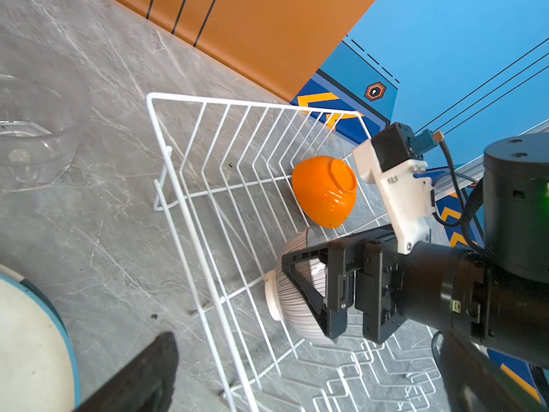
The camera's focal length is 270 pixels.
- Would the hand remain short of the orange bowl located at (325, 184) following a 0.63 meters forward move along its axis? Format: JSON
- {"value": false}
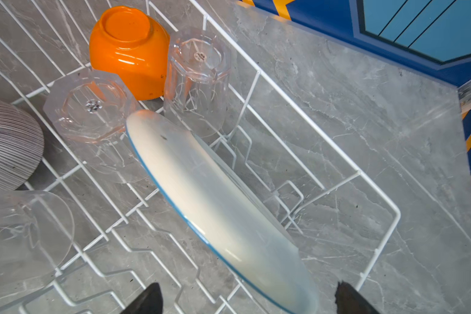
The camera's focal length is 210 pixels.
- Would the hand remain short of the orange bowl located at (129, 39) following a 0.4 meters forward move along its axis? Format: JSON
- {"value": false}
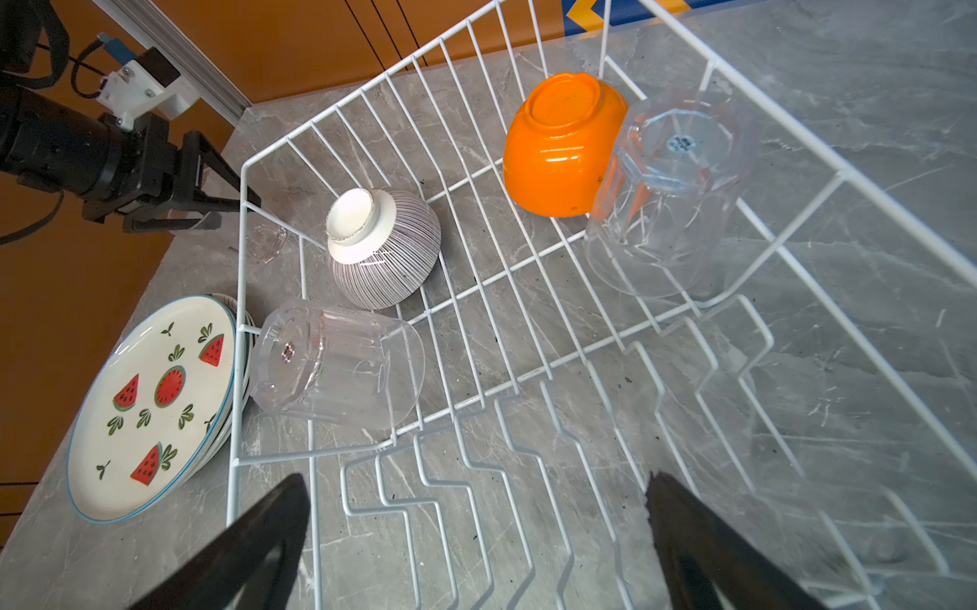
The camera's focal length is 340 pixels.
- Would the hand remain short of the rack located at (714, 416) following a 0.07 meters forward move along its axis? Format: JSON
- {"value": true}
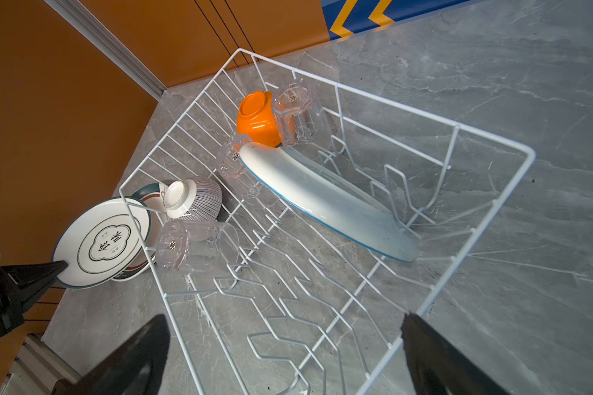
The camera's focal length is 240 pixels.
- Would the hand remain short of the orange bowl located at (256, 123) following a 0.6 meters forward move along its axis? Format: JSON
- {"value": false}
